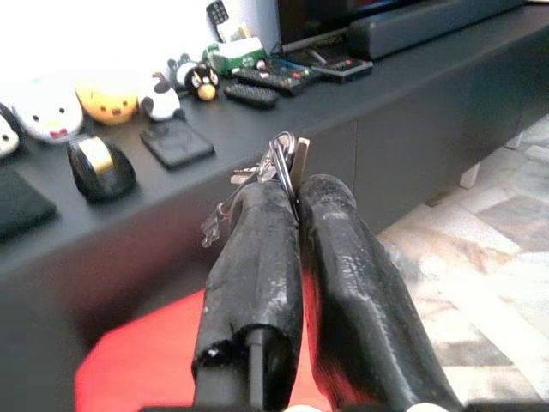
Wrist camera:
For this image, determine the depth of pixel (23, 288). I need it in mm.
374 millimeters
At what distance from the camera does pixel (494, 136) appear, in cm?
98.0 centimeters
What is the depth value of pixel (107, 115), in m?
0.641 meters
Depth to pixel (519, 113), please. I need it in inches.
40.1 inches
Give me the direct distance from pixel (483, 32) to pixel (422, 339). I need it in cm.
110.8 centimeters
